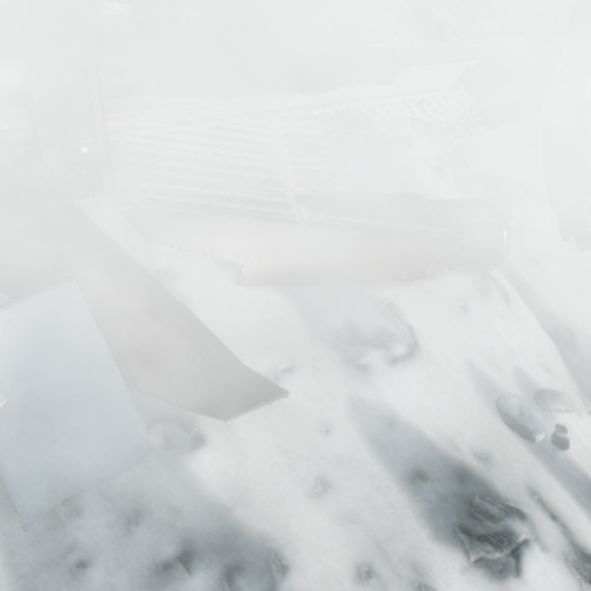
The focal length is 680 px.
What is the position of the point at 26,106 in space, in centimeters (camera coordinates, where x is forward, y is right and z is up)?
(231, -98, 68)

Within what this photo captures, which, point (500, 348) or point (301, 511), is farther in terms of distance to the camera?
point (500, 348)

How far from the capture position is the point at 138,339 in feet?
6.88

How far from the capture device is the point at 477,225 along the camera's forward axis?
9.23 ft

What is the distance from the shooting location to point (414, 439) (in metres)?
2.32

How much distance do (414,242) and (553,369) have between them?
2.60 feet

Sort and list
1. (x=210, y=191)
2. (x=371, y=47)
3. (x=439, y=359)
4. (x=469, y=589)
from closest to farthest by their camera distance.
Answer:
1. (x=469, y=589)
2. (x=210, y=191)
3. (x=439, y=359)
4. (x=371, y=47)

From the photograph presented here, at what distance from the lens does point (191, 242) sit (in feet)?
7.55

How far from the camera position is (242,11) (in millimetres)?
2989

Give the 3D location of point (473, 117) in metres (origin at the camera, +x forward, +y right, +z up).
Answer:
(3.81, 1.00, 1.03)

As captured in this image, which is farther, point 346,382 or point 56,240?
point 346,382

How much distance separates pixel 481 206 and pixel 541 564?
135 centimetres

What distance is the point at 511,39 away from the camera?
4.01 meters

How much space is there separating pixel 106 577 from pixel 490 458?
1.25m

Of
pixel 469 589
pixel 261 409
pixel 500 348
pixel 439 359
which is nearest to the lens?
pixel 469 589

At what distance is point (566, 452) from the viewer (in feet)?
8.51

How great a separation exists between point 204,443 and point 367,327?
752 mm

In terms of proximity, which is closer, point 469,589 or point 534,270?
point 469,589

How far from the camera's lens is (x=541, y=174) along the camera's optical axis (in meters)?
3.87

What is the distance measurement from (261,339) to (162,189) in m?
0.68

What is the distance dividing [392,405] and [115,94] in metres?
1.52

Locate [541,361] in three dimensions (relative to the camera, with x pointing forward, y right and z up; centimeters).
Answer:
(288, 97, -23)

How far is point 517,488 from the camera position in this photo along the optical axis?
2332 mm
